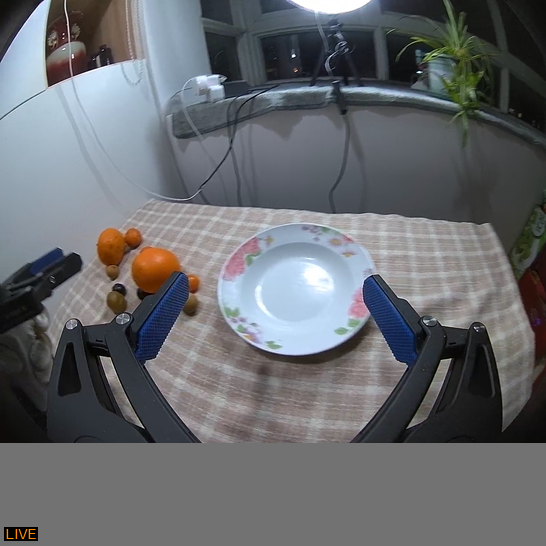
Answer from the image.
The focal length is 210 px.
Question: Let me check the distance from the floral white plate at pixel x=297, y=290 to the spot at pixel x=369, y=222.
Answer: 17.3cm

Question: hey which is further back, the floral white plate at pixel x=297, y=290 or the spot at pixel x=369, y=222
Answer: The spot at pixel x=369, y=222

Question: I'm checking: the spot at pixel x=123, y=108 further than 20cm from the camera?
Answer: Yes

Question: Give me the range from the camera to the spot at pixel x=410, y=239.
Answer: 27.6cm

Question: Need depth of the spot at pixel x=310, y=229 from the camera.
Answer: 28.7cm

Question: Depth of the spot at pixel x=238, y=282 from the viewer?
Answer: 24.2cm

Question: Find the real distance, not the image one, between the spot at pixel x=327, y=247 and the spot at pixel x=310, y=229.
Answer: 3.6cm

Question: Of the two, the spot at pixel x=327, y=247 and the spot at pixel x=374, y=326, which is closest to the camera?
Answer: The spot at pixel x=374, y=326

